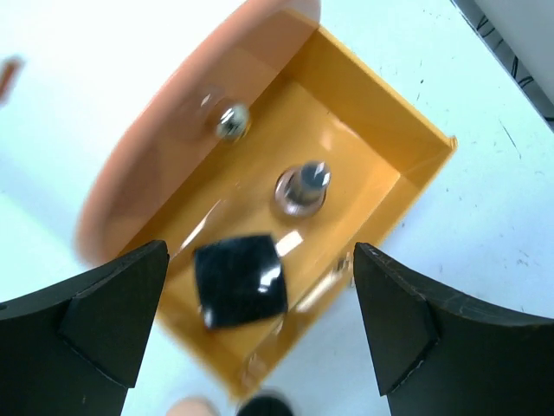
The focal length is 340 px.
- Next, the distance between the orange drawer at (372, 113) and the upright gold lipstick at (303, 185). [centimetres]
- 10.9 centimetres
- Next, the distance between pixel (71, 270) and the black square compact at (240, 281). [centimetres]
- 21.7 centimetres
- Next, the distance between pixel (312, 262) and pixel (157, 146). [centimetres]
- 17.4 centimetres
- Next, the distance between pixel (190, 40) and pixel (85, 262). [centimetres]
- 12.4 centimetres
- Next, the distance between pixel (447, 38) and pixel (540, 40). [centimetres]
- 13.9 centimetres
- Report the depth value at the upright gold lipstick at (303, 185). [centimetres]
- 19.6 centimetres
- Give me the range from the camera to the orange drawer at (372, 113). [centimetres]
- 26.3 centimetres
